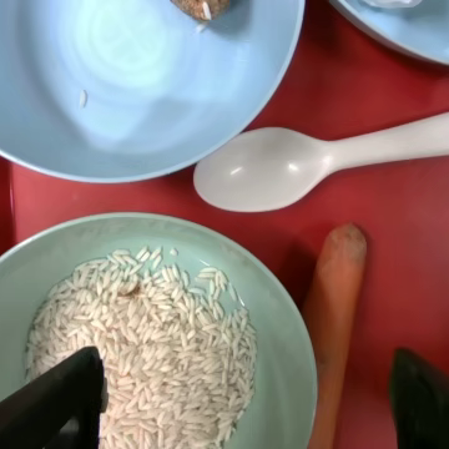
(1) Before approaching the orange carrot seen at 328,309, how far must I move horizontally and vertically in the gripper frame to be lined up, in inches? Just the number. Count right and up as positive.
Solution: 1.3, -1.2
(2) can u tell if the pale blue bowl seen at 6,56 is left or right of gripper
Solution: left
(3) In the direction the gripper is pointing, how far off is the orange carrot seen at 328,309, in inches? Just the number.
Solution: 2.4
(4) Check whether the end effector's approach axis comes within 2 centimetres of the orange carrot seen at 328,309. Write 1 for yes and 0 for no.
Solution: 0
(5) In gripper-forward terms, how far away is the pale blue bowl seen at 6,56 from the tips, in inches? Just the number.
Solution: 3.6
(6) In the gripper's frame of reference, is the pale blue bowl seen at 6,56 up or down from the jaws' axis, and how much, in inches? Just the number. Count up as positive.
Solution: 2.5
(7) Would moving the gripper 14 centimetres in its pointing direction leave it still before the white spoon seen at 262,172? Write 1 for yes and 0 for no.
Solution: 0
